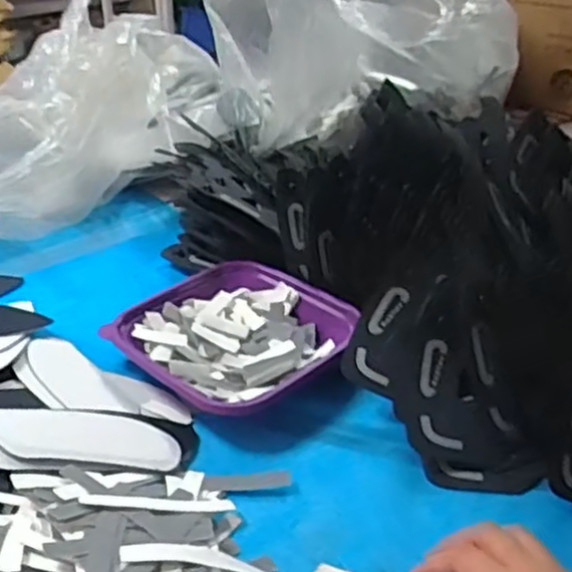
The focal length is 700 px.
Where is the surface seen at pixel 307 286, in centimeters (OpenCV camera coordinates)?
(1.9, 0.1, 66.1)

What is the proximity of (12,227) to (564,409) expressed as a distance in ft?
2.027

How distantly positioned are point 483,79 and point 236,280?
55.0 cm

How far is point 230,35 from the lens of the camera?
3.290 ft

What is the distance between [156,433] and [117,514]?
0.104m

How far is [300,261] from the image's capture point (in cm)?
67.9

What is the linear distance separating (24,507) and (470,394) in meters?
0.325

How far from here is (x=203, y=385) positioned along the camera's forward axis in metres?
0.579

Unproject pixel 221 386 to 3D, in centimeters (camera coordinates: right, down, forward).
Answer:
(-5.4, 8.4, 57.8)

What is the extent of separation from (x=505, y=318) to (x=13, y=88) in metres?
0.635

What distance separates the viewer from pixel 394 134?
694 millimetres

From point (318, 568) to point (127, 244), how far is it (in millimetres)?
475

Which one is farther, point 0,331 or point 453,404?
point 0,331

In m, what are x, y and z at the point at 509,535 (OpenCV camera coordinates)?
(0.131, 0.147, 0.415)

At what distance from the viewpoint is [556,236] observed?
594 millimetres

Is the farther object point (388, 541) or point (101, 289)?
point (101, 289)

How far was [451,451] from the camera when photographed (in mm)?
517

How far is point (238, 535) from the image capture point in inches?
18.24

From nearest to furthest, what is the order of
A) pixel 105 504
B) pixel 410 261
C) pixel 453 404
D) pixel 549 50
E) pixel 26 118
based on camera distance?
1. pixel 105 504
2. pixel 453 404
3. pixel 410 261
4. pixel 26 118
5. pixel 549 50

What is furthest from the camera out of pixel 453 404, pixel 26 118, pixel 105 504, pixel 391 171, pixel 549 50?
pixel 549 50

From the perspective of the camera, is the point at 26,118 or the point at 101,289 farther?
the point at 26,118

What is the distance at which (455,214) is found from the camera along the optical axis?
2.093ft

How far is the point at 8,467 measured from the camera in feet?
1.532
